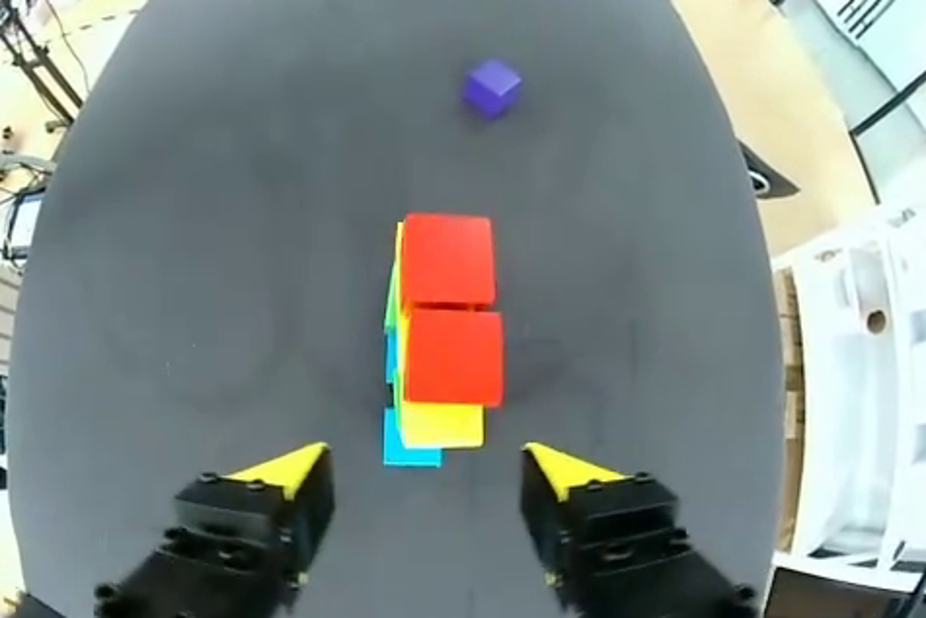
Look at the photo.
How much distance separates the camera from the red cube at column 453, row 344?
About 12.9 centimeters from the camera.
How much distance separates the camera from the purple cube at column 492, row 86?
About 26.9 centimeters from the camera.
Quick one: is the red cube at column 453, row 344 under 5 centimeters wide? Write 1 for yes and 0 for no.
1
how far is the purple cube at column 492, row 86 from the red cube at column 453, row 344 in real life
It comes to 22.2 centimeters.
